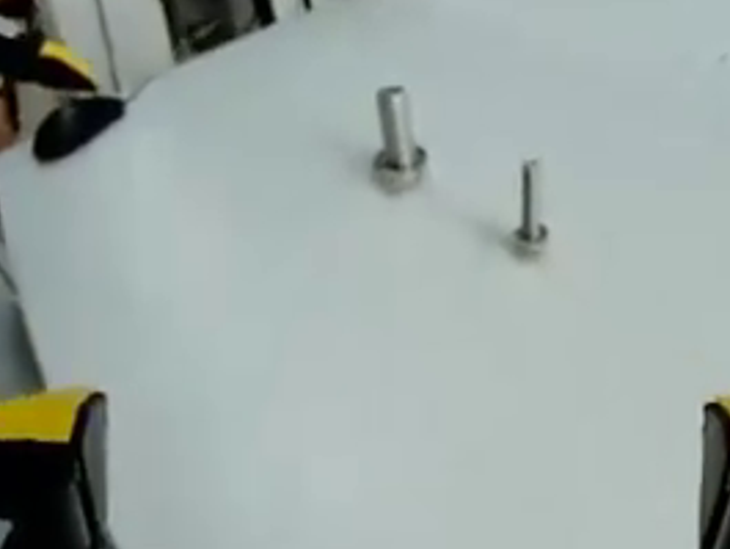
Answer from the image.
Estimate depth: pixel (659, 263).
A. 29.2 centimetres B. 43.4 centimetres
A.
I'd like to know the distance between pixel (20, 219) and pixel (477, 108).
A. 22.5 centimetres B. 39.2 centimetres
B.
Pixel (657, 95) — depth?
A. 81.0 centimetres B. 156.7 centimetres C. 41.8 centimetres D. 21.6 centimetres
C.
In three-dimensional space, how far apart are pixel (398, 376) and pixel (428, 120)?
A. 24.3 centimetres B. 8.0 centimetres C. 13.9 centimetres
A.
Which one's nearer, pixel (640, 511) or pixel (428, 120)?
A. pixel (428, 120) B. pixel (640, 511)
B.
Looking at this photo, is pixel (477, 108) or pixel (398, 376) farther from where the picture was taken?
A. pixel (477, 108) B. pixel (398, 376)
A.
